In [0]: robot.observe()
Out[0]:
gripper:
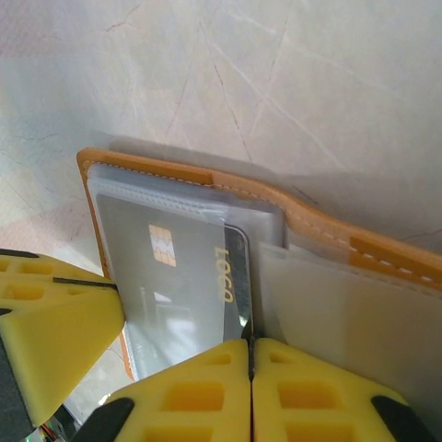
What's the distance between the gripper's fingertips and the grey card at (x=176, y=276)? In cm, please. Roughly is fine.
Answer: The grey card at (x=176, y=276) is 3 cm away.
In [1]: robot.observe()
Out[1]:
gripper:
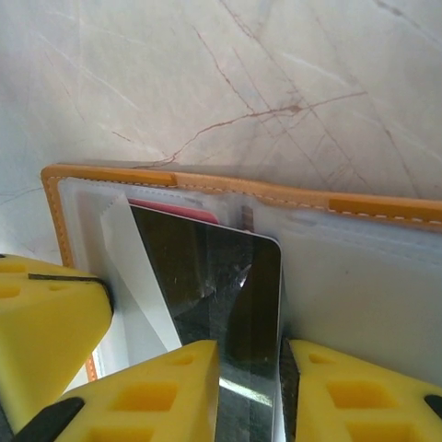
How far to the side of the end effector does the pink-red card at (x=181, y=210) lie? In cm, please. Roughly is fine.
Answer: About 2 cm to the left, I think.
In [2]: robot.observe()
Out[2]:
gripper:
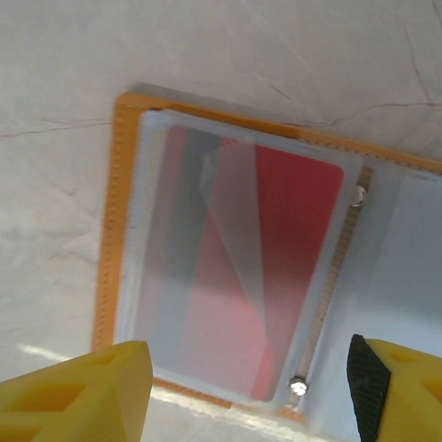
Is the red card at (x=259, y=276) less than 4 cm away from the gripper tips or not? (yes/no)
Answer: Yes.
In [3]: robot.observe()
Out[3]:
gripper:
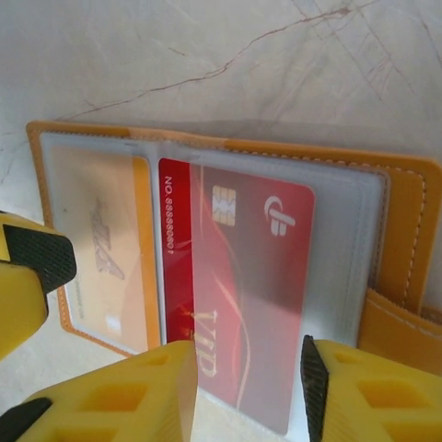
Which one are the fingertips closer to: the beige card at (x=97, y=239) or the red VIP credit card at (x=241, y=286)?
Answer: Nearer: the red VIP credit card
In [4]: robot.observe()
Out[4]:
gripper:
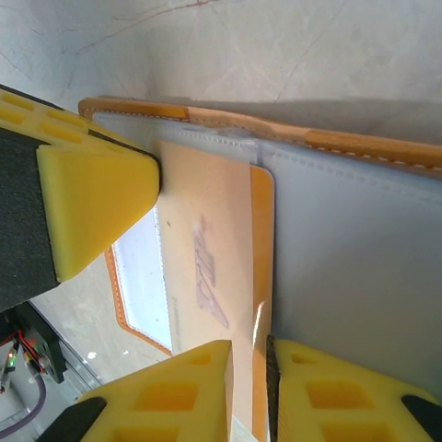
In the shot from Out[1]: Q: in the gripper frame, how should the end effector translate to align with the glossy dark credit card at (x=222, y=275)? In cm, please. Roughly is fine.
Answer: 1 cm to the left and 2 cm up.
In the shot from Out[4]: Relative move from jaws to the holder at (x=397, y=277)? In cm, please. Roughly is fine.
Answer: Go 3 cm to the right, 3 cm up and 1 cm back.
